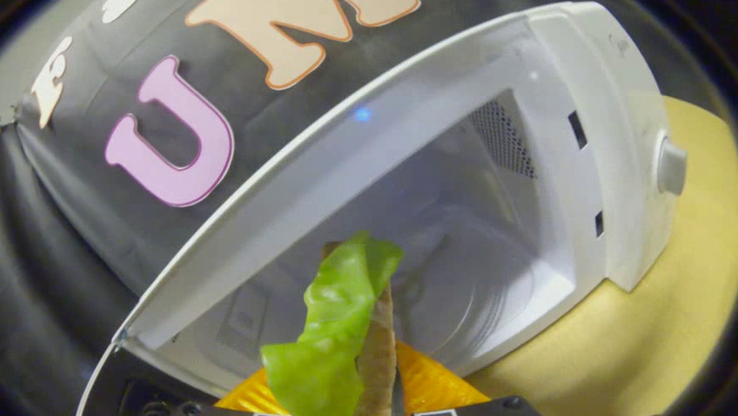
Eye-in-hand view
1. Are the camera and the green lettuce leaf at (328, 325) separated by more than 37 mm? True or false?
true
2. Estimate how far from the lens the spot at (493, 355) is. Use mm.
Somewhere near 171 mm.
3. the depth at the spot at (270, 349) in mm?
It's about 69 mm away.
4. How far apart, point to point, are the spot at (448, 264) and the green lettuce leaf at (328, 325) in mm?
Around 196 mm, point to point.
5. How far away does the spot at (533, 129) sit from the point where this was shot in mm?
I'd estimate 111 mm.
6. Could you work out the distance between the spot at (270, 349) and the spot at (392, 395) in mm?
About 52 mm.
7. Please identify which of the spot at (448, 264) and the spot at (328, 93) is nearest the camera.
The closer one is the spot at (448, 264).
